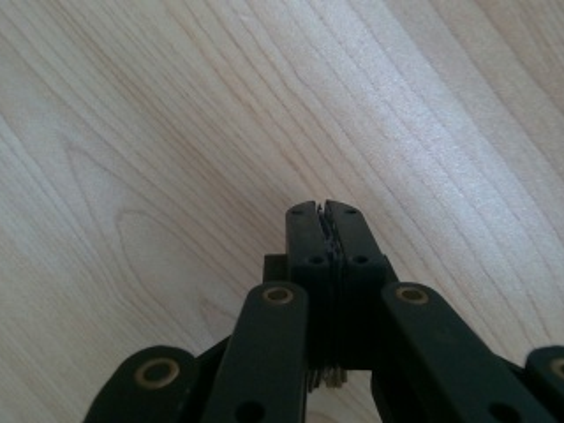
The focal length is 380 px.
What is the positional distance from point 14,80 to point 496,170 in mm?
164

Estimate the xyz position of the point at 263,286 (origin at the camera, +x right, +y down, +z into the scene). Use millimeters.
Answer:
(-4, 15, 77)

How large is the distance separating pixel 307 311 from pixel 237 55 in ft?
0.29

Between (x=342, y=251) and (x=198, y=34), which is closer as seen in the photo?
(x=342, y=251)

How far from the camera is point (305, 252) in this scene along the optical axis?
84 millimetres

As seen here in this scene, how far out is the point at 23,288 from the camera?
14.2 centimetres

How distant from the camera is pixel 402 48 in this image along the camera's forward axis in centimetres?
12.0

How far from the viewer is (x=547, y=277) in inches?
5.03

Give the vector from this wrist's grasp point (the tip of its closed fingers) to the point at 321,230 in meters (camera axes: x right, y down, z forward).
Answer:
(-0.001, -0.002, -0.019)

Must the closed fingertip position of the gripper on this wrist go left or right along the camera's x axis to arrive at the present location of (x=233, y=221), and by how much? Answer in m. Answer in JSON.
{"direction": "left", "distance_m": 0.027}

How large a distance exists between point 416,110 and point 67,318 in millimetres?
144

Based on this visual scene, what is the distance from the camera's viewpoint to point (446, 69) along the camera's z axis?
120 millimetres

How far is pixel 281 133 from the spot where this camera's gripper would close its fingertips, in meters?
0.04

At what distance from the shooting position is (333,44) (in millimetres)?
121

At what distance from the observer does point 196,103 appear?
12.7cm

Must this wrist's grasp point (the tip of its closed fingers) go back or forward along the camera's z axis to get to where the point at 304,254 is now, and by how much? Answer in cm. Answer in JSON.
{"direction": "back", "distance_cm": 2.8}

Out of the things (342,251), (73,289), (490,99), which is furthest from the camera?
(73,289)

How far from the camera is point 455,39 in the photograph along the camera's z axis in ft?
0.39

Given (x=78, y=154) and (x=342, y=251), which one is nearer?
(x=342, y=251)

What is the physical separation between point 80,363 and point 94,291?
0.098 feet

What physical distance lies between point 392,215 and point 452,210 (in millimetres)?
20

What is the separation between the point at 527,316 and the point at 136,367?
0.428 feet

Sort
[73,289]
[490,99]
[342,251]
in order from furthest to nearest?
[73,289] → [490,99] → [342,251]

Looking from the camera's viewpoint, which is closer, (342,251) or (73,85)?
(342,251)

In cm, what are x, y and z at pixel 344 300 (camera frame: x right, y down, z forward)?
(1.3, 1.9, 8.1)

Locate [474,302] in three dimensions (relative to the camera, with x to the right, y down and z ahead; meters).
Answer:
(0.067, 0.031, 0.131)

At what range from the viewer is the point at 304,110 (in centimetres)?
12.5
